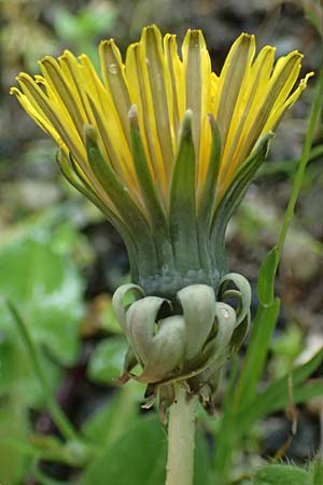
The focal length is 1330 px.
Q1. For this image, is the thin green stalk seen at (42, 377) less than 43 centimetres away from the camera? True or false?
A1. true

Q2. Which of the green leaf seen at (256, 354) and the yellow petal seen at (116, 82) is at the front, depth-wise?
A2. the yellow petal

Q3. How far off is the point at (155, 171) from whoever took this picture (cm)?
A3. 14.2 centimetres

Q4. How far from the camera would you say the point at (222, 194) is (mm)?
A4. 144 millimetres

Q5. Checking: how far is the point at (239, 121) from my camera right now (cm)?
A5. 14.3 centimetres

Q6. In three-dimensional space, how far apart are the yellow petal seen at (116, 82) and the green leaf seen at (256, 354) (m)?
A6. 0.047 metres

